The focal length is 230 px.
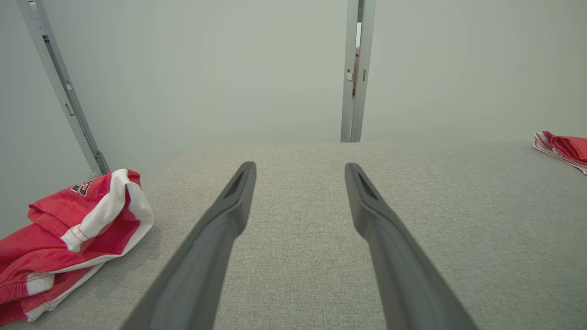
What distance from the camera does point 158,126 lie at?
2.815 feet

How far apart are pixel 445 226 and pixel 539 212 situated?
14.5 cm

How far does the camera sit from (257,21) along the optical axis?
2.261 feet

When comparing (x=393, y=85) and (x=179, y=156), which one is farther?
(x=393, y=85)

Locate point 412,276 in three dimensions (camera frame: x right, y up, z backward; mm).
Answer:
(34, -34, -63)

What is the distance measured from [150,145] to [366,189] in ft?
3.30

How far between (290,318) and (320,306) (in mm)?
31

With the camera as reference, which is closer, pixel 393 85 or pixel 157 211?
pixel 157 211

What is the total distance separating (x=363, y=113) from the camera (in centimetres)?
81.4

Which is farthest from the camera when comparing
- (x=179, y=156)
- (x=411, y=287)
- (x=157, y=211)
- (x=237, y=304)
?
(x=179, y=156)

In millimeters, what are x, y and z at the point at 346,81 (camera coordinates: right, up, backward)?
(185, 262, -765)

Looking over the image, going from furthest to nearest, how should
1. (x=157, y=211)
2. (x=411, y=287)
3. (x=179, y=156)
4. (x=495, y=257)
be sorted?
(x=179, y=156) > (x=157, y=211) > (x=495, y=257) > (x=411, y=287)

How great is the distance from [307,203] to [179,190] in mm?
223

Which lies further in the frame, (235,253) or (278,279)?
(235,253)

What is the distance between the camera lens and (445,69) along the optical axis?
0.73 m

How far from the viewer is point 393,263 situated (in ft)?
0.22

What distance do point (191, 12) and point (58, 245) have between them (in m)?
0.72

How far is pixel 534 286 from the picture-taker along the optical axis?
0.21 metres

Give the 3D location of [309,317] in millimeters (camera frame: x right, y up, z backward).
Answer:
(15, -148, -203)

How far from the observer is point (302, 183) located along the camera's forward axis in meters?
0.37

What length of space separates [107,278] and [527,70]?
1196 mm

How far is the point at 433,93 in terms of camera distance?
0.77m

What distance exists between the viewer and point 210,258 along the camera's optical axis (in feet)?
0.21
